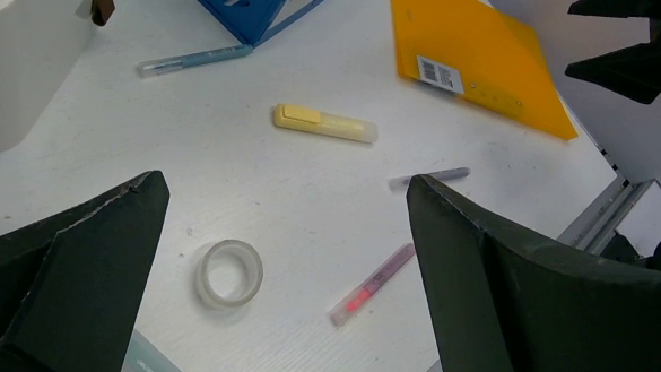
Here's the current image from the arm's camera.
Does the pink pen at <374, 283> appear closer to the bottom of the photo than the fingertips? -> yes
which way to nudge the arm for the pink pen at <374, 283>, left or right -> right
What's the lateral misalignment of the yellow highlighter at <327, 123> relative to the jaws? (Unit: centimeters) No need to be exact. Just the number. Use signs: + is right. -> 3
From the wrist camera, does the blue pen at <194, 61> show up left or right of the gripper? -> left
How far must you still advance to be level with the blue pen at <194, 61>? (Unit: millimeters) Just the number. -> 242
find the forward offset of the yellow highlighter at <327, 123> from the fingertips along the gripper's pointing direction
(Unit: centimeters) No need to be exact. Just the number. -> 21
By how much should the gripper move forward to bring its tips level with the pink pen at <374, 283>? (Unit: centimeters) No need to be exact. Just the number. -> 7
